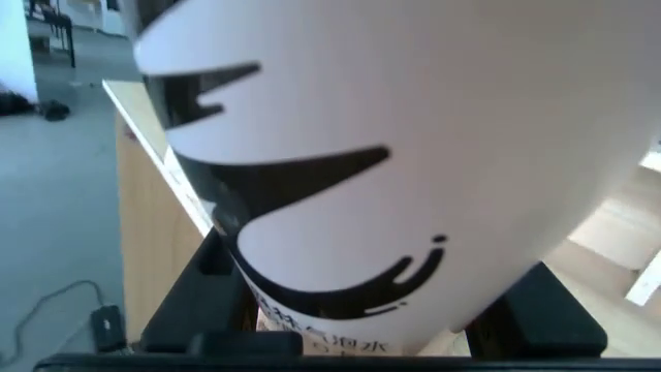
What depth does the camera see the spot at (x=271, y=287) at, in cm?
~6.9 cm
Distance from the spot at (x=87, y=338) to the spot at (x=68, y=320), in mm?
~131 mm
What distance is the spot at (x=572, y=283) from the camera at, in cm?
~44.3 cm
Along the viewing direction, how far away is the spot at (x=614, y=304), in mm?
~416 mm
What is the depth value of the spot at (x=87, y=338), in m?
~1.295 m
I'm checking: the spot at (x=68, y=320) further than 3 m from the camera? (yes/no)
no
